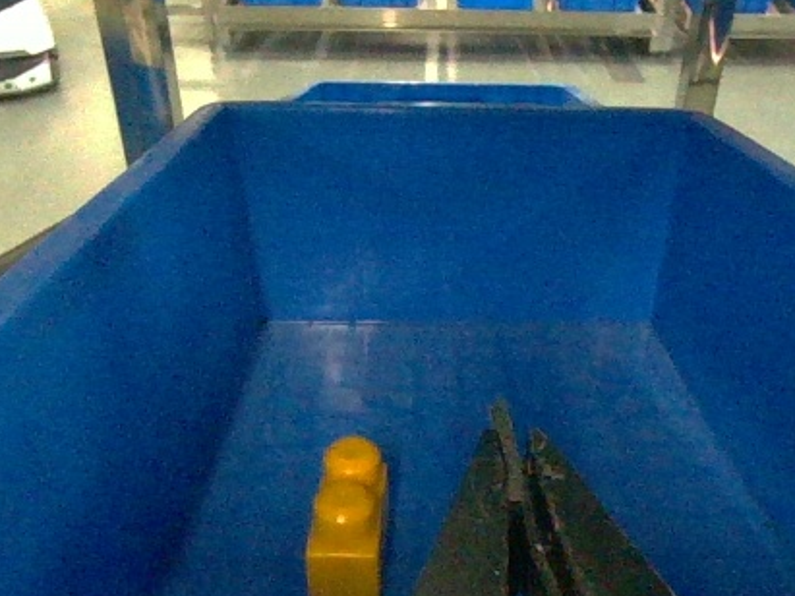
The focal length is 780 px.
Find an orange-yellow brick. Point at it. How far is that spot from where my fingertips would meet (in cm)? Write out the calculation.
Where the fingertips would meet: pixel (511, 463), depth: about 10.0 cm
Orange-yellow brick: pixel (349, 527), depth: about 33.3 cm
Ahead = object depth - fingertip depth = 33.3 - 10.0 = 23.3 cm
Right of the fingertips: about -4.9 cm
Down from the fingertips: about 8.0 cm
Distance = sqrt(ahead^2 + right^2 + down^2) = sqrt(23.3^2 + (-4.9)^2 + 8.0^2) = 25.1 cm
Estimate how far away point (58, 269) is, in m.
0.282
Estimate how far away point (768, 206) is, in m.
0.428
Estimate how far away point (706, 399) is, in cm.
49.7
